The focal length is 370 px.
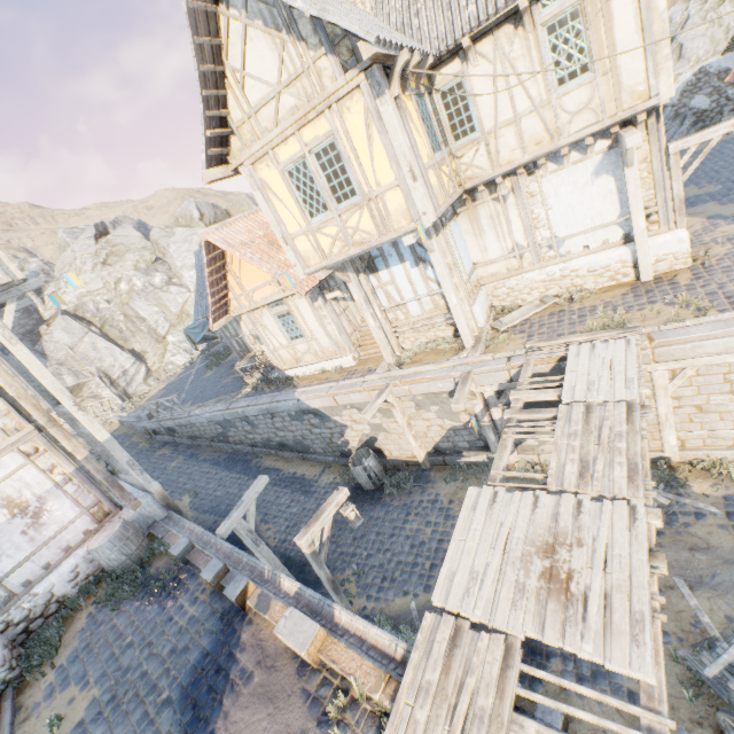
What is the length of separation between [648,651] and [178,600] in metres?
8.00

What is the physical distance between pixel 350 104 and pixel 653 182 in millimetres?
7538

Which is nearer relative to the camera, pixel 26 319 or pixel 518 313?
pixel 518 313

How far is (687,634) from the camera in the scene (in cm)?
623

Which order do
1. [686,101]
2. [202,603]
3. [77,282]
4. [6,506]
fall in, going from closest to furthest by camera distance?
[202,603]
[6,506]
[77,282]
[686,101]

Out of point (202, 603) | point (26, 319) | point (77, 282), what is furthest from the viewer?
point (26, 319)

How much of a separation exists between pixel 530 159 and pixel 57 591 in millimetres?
15613

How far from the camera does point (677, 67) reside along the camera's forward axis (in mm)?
20391

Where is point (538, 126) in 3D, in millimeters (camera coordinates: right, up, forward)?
(4092, 5734, 8758)

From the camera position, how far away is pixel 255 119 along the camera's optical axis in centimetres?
812

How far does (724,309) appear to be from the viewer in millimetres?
7578

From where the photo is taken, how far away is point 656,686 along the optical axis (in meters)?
3.51

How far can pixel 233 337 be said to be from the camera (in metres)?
19.7

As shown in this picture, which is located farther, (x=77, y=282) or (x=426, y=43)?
(x=77, y=282)

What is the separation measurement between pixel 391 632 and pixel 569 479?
558 centimetres

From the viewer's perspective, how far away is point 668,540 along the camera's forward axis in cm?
750

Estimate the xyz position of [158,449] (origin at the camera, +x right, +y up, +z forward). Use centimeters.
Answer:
(-1110, -437, 1956)

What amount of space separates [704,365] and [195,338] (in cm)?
2241

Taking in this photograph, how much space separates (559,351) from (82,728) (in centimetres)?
1150

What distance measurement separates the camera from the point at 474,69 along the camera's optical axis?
28.3ft

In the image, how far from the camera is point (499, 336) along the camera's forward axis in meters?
10.8

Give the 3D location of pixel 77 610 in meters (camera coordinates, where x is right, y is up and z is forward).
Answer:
(-6.94, -5.84, 8.79)

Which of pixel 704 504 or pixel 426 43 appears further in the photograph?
pixel 426 43
